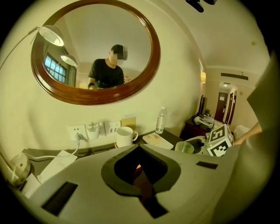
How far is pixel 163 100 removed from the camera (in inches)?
21.14

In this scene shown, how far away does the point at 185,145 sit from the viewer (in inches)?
9.31

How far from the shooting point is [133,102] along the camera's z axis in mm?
393

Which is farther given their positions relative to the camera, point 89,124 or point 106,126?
point 106,126

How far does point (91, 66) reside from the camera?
22.8 centimetres

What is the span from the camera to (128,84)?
0.33 m

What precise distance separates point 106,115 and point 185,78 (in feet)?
3.32

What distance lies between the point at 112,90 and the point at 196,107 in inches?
79.81

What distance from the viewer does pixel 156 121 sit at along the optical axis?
54.6cm

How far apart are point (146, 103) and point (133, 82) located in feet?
0.56

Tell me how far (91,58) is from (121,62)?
0.492ft

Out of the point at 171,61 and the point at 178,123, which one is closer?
the point at 171,61

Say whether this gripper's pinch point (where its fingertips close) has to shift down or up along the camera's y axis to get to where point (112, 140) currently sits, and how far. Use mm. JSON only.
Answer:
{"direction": "down", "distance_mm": 126}

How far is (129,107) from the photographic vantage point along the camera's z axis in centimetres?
38.6

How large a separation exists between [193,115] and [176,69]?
4.495 feet

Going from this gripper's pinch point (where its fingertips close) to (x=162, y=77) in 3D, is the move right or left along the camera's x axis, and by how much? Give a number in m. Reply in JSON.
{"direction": "right", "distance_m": 0.189}

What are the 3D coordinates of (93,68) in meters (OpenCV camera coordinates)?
(-0.201, -0.191, 0.235)

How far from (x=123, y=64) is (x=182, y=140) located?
62.7 centimetres

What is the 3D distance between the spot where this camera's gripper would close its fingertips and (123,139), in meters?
0.20

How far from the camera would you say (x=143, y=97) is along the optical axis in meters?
0.42

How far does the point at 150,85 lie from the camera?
431mm

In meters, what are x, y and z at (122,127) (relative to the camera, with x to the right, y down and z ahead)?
(-0.082, 0.088, 0.345)

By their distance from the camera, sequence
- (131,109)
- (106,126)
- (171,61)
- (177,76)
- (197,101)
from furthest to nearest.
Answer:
(197,101) > (177,76) > (171,61) > (131,109) > (106,126)

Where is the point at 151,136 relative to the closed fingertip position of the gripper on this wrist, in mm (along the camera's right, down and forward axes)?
(90, 124, 327)

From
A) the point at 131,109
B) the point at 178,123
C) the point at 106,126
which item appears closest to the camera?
the point at 106,126

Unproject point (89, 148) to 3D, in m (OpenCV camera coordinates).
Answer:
(-0.268, 0.211, 0.291)

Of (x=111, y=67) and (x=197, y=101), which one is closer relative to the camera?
(x=111, y=67)
